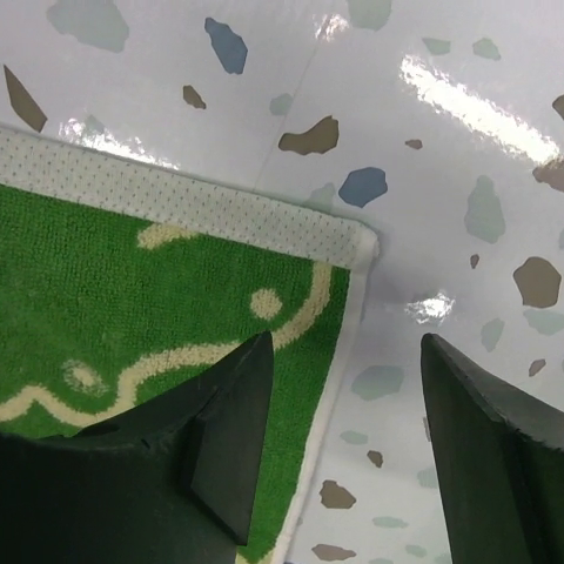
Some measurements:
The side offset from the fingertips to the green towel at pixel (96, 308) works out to 9 centimeters to the left.
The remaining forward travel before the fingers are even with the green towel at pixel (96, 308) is 2 centimeters.
